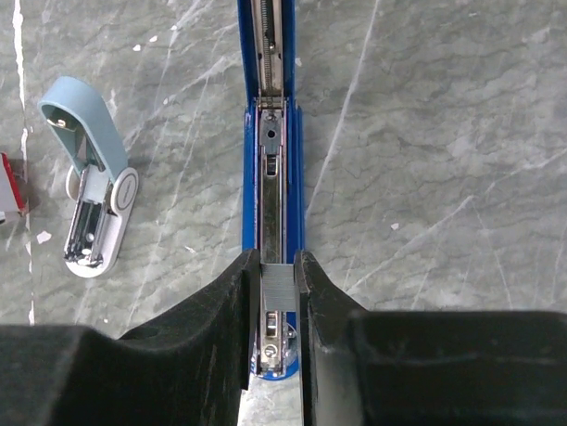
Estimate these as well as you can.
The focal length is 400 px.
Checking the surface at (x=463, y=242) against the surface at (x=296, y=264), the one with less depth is the surface at (x=296, y=264).
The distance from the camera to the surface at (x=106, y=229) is 0.23 meters.
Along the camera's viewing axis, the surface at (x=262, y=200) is 0.20 meters out.
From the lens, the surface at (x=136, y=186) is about 0.23 meters away.
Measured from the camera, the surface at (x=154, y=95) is 0.23 meters away.
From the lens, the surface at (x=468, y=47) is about 0.23 meters away.
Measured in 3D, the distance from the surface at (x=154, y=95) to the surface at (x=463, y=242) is 0.20 meters.
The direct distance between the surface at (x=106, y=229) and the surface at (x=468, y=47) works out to 0.23 meters.
